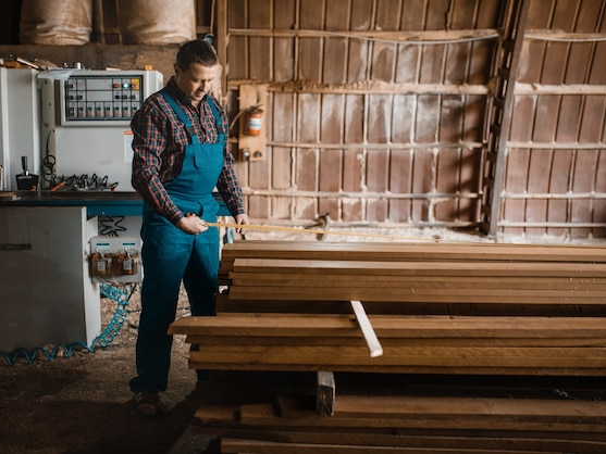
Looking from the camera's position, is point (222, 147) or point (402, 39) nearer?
point (222, 147)

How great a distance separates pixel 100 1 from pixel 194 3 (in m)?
0.89

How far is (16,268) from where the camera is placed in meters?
3.21

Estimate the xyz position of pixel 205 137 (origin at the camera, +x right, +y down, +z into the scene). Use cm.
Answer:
(-46, -42, 258)

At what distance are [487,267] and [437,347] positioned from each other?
16.7 inches

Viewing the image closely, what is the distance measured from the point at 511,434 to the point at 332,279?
29.4 inches

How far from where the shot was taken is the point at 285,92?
6294 millimetres

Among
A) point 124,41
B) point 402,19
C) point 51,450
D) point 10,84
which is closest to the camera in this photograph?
point 51,450

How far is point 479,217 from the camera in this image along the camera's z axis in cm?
678

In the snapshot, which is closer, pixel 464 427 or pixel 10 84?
pixel 464 427

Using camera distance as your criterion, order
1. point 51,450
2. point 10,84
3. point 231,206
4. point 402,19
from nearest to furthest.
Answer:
1. point 51,450
2. point 231,206
3. point 10,84
4. point 402,19

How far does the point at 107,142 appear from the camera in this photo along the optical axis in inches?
164

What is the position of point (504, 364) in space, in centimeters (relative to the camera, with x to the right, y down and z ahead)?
(63, 43, 177)

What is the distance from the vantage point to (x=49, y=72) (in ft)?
13.1

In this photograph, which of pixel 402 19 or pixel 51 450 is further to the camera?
pixel 402 19

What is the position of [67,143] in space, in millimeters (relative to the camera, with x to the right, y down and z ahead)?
(-1749, -620, 4111)

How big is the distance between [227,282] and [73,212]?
1422 millimetres

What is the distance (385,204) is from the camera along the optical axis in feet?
21.9

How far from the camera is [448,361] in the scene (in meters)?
1.76

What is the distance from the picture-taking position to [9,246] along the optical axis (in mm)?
3179

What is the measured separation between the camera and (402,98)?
6.38 meters

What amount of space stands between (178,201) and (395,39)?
4418mm

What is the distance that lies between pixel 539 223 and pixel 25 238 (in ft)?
18.6
